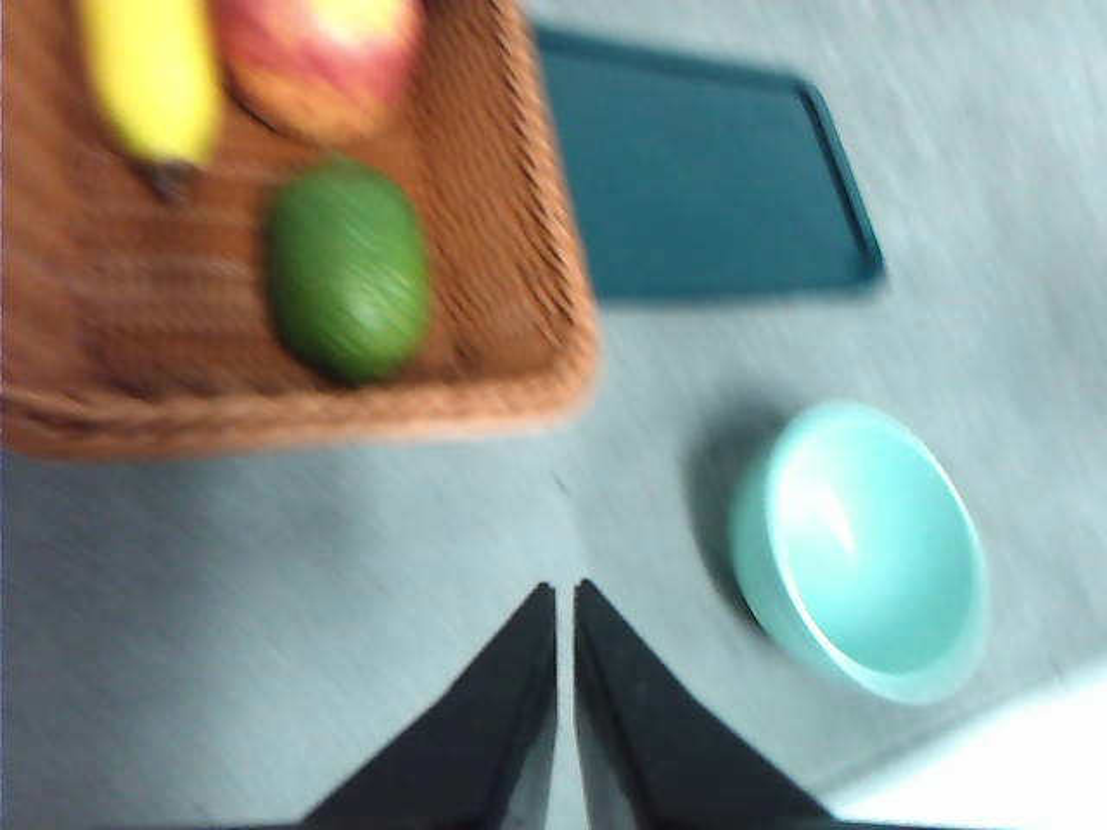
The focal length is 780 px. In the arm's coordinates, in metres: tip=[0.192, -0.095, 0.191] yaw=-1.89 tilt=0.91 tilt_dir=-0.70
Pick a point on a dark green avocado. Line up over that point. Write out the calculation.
Dark green avocado: at (348, 267)
Spot straight below the gripper: (347, 717)
Gap right in the picture ≈ -0.029 m
Gap up in the picture ≈ 0.129 m
Picture right, in the arm's axes = (cos(yaw), sin(yaw)) = (cos(-1.89), sin(-1.89)) = (-0.314, -0.949)
Picture up, in the arm's axes = (-sin(yaw), cos(yaw)) = (0.949, -0.314)
Move = gap right · picture right + gap up · picture up = -0.029 · (-0.314, -0.949) + 0.129 · (0.949, -0.314) = (0.132, -0.013) m
New position = tip + move = (0.192, -0.095) + (0.132, -0.013) = (0.324, -0.108) m
Length of the move = √(0.132² + (-0.013)²) = 0.133 m
Lined up before moving (within 0.02 m)? 0.133 ≥ 0.02, so no
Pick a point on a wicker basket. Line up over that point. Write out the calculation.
Wicker basket: at (521, 331)
Spot straight below the gripper: (347, 717)
Gap right in the picture ≈ 0.040 m
Gap up in the picture ≈ 0.137 m
Picture right, in the arm's axes = (cos(yaw), sin(yaw)) = (cos(-1.89), sin(-1.89)) = (-0.314, -0.949)
Picture up, in the arm's axes = (-sin(yaw), cos(yaw)) = (0.949, -0.314)
Move = gap right · picture right + gap up · picture up = 0.040 · (-0.314, -0.949) + 0.137 · (0.949, -0.314) = (0.117, -0.081) m
New position = tip + move = (0.192, -0.095) + (0.117, -0.081) = (0.309, -0.176) m
Length of the move = √(0.117² + (-0.081)²) = 0.142 m
Lined up before moving (within 0.02 m)? 0.142 ≥ 0.02, so no
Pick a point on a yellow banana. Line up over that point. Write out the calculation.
Yellow banana: at (153, 78)
Spot straight below the gripper: (347, 717)
Gap right in the picture ≈ -0.098 m
Gap up in the picture ≈ 0.185 m
Picture right, in the arm's axes = (cos(yaw), sin(yaw)) = (cos(-1.89), sin(-1.89)) = (-0.314, -0.949)
Picture up, in the arm's axes = (-sin(yaw), cos(yaw)) = (0.949, -0.314)
Move = gap right · picture right + gap up · picture up = -0.098 · (-0.314, -0.949) + 0.185 · (0.949, -0.314) = (0.206, 0.035) m
New position = tip + move = (0.192, -0.095) + (0.206, 0.035) = (0.398, -0.060) m
Length of the move = √(0.206² + 0.035²) = 0.209 m
Lined up before moving (within 0.02 m)? 0.209 ≥ 0.02, so no
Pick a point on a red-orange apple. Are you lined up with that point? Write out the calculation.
Red-orange apple: at (324, 59)
Spot straight below the gripper: (347, 717)
Gap right in the picture ≈ -0.048 m
Gap up in the picture ≈ 0.205 m
Picture right, in the arm's axes = (cos(yaw), sin(yaw)) = (cos(-1.89), sin(-1.89)) = (-0.314, -0.949)
Picture up, in the arm's axes = (-sin(yaw), cos(yaw)) = (0.949, -0.314)
Move = gap right · picture right + gap up · picture up = -0.048 · (-0.314, -0.949) + 0.205 · (0.949, -0.314) = (0.210, -0.019) m
New position = tip + move = (0.192, -0.095) + (0.210, -0.019) = (0.402, -0.114) m
Length of the move = √(0.210² + (-0.019)²) = 0.211 m
Lined up (within 0.02 m)? 0.211 ≥ 0.02, so no
